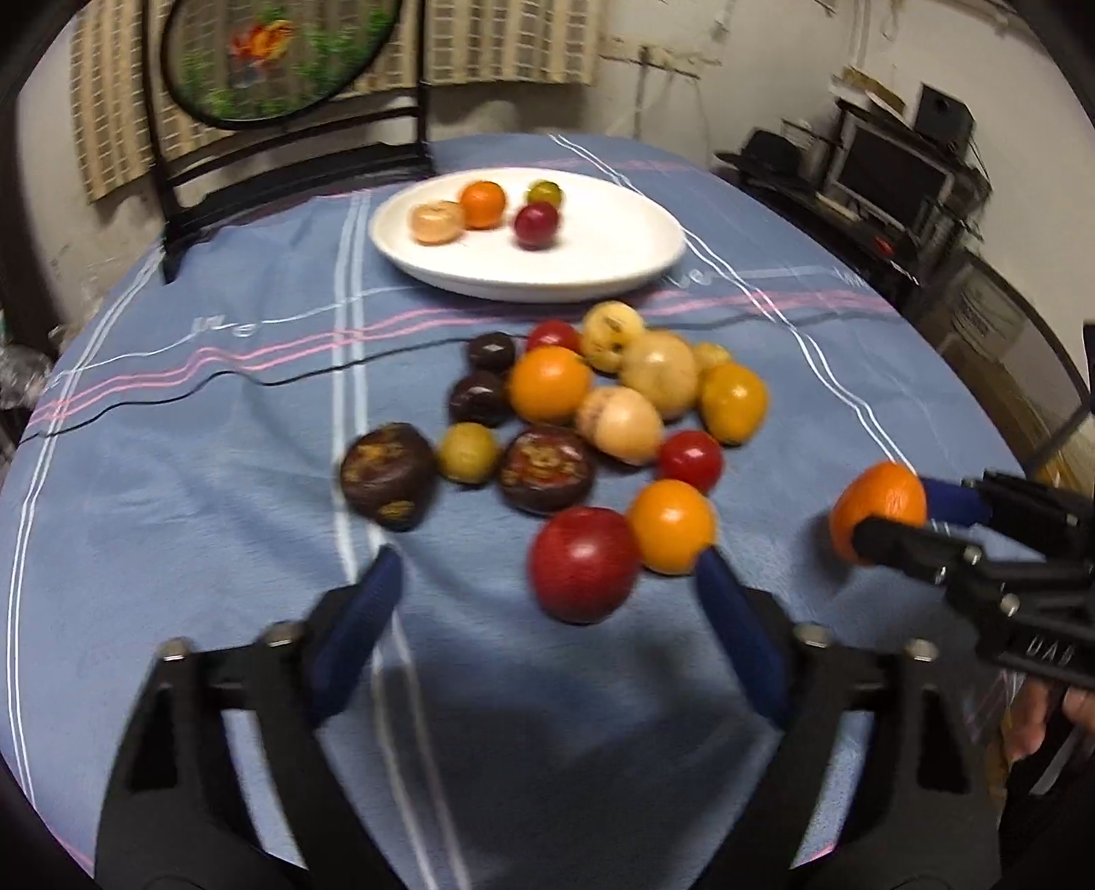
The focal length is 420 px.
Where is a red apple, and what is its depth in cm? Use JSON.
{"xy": [584, 562], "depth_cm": 13.0}
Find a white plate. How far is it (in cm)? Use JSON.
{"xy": [616, 247], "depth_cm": 32.9}
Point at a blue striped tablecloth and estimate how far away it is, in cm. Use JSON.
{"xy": [204, 425], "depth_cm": 17.7}
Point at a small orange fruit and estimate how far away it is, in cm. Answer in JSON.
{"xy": [671, 525], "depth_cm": 14.7}
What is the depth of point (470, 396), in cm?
19.3
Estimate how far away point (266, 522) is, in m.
0.150
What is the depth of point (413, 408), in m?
0.211
